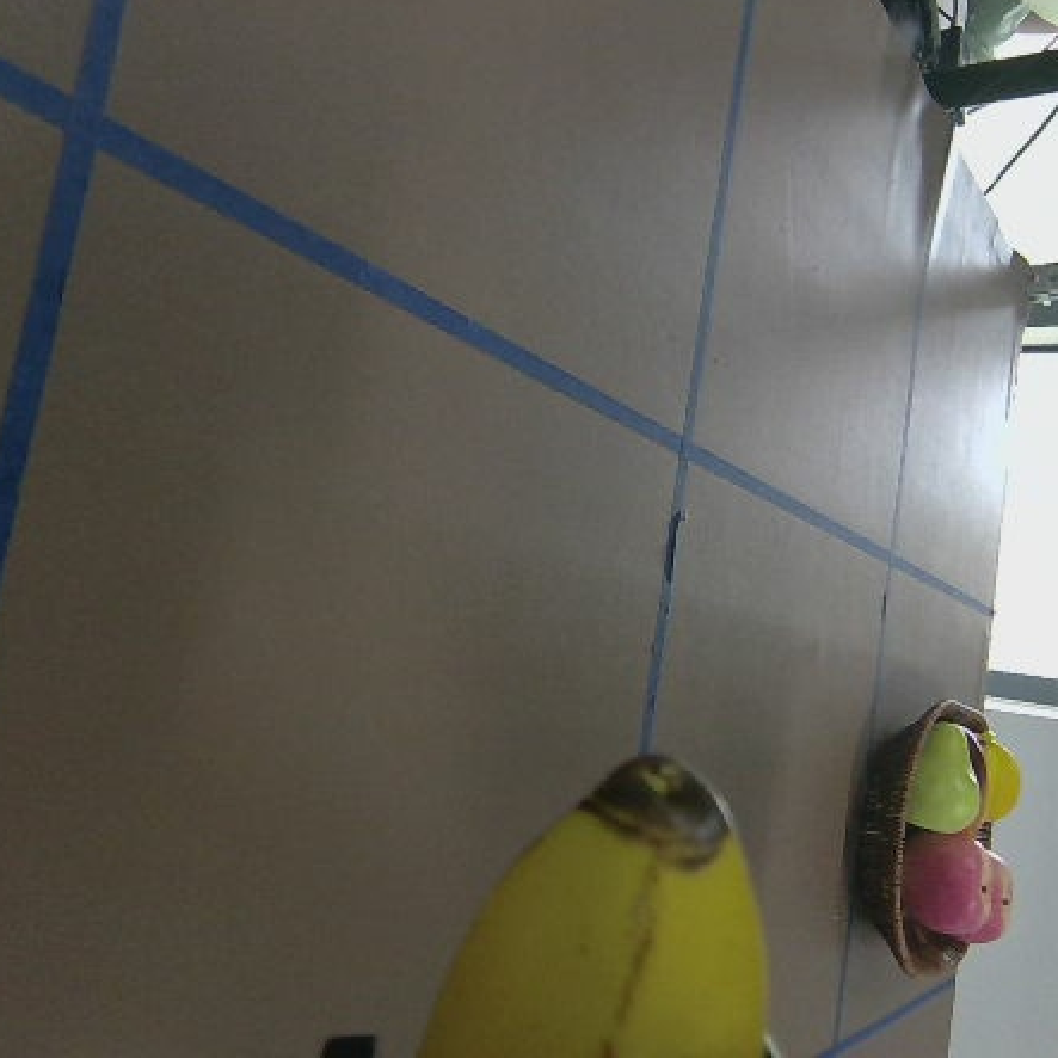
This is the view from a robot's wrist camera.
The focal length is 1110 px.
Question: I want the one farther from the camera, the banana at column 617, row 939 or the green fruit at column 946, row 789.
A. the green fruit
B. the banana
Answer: A.

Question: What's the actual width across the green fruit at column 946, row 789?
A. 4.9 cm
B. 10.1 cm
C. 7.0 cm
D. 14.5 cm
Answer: A.

